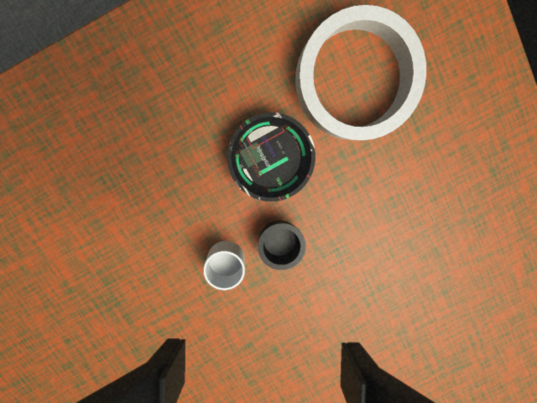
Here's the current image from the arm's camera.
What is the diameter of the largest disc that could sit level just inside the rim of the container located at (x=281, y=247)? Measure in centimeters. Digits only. 3
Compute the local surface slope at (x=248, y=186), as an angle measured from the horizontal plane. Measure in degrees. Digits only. 62
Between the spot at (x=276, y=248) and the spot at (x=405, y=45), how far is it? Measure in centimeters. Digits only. 19
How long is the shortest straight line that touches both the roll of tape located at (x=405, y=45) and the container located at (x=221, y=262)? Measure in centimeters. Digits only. 12
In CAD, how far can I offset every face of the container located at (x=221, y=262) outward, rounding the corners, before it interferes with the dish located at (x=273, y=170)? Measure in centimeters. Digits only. 4
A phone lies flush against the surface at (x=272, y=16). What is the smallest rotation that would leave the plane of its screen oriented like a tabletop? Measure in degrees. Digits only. 0
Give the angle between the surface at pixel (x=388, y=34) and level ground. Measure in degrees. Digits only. 90
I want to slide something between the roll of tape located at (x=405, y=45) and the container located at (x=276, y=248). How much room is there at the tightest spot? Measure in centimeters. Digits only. 8
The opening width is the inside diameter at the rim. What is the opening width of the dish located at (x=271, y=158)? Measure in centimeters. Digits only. 6
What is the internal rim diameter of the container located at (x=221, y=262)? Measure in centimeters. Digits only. 3
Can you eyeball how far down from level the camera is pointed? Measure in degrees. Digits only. 79
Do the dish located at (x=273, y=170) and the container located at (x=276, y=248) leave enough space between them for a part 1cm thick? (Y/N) Y
